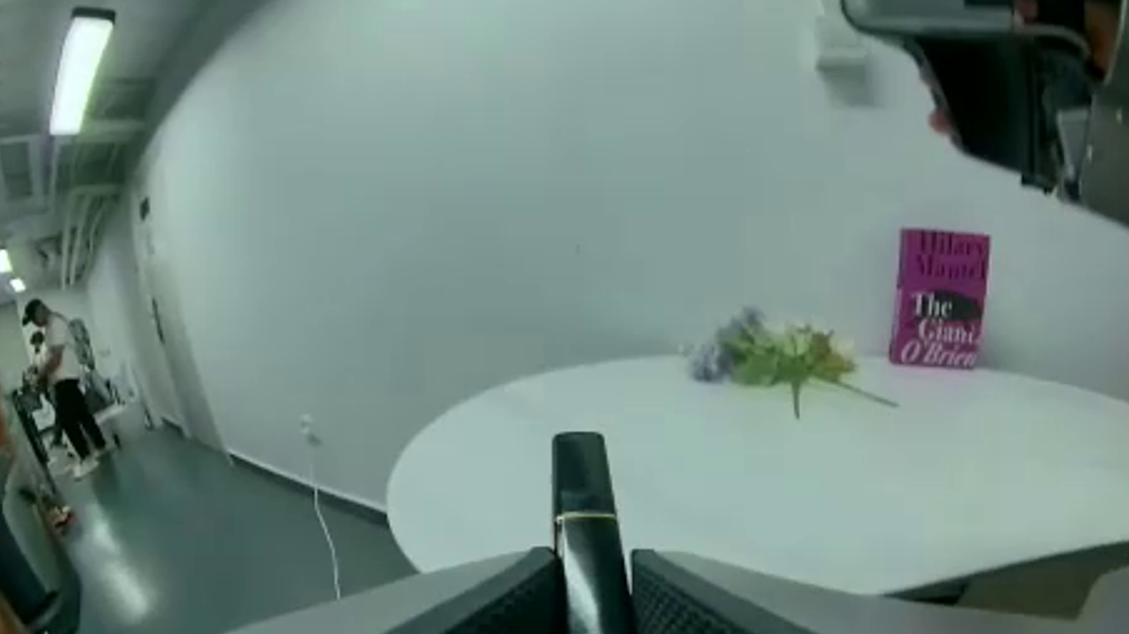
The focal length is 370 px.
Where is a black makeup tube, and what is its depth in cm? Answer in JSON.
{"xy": [585, 547], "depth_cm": 11.1}
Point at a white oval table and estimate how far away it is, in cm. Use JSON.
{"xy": [785, 473], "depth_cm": 32.4}
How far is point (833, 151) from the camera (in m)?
0.528
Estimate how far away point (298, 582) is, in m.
1.057
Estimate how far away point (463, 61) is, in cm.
67.7
